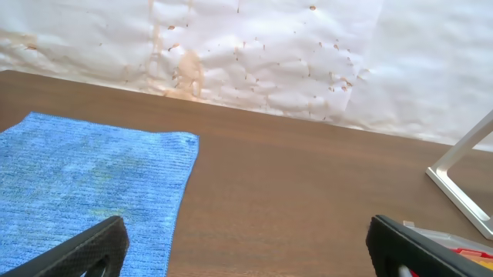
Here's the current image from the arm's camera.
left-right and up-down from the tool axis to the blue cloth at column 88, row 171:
22.4 centimetres to the left and 11.9 centimetres down.
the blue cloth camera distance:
34.2 centimetres.
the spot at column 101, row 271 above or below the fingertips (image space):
Below.
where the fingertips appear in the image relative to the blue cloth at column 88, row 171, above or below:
Below.
